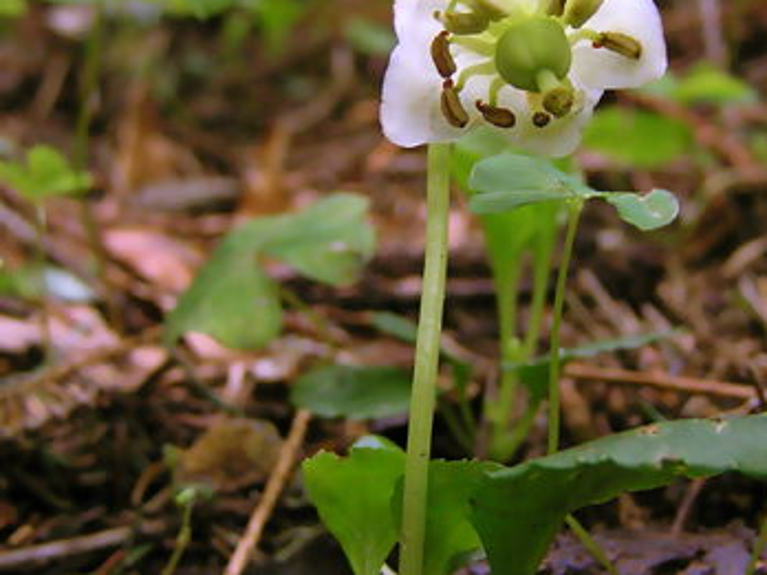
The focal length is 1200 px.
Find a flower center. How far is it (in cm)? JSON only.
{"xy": [516, 47], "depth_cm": 8.0}
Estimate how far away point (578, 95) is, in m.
0.084
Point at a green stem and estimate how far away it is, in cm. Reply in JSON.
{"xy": [424, 382], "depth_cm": 8.0}
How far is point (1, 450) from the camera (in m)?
0.102
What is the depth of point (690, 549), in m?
0.088
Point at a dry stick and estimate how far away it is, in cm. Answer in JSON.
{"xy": [256, 523], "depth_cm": 9.4}
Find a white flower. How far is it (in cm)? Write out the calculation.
Position in the image: (516, 40)
Edge pixels: (384, 80), (653, 3)
Span in the image = sqrt((653 - 384)^2 + (80 - 3)^2) = 280 px
Real span: about 1.9 cm
Distance from the camera = focal length * real span / span in the image = 1200 * 1.9 / 280 = 8.1 cm
